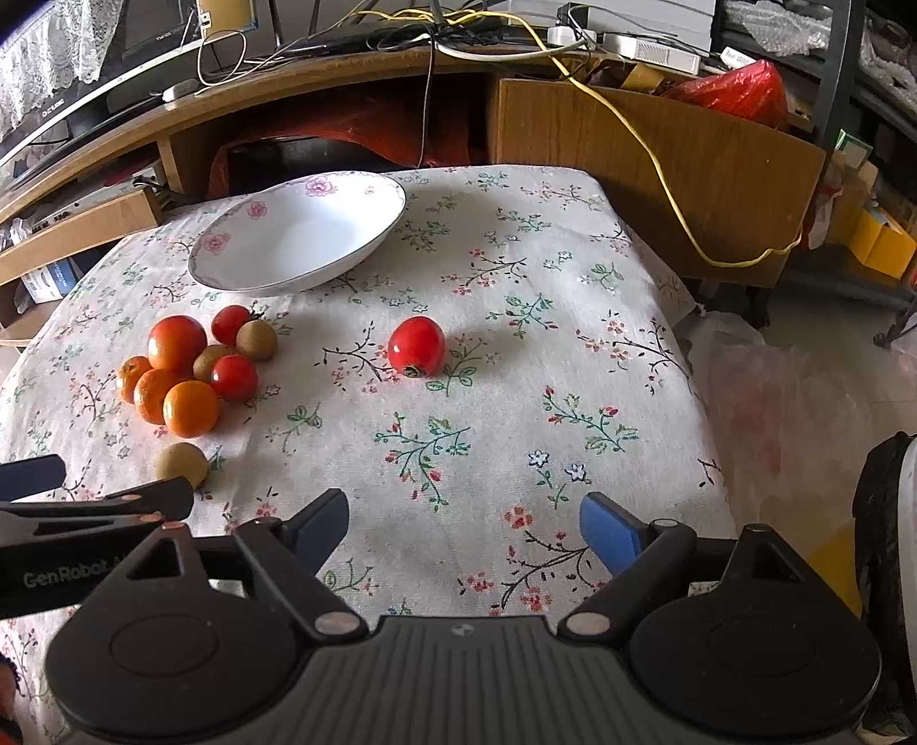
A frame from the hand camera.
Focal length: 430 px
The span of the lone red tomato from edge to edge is 3.2 centimetres.
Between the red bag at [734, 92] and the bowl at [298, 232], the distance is 47.8 centimetres.
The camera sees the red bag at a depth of 30.1 centimetres.
